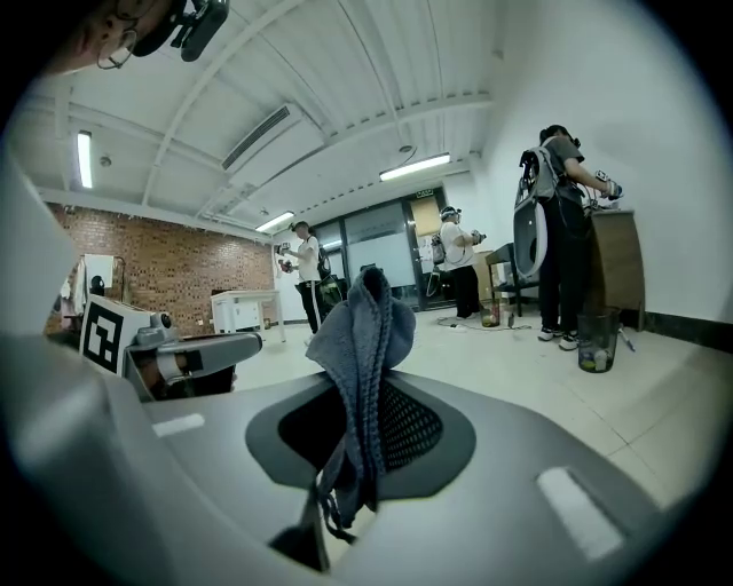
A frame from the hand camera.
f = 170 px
Q: Between the spot at pixel (257,205) and the cloth @ (362,333), what's closest to the camera?
A: The cloth @ (362,333).
Q: Estimate the camera's range to the spot at pixel (238,232).
A: Around 11.9 ft.
Q: Range to the spot at pixel (381,205)?
A: Around 12.6 ft.
Q: Find the depth of the spot at pixel (348,188).
A: Around 11.2 ft.
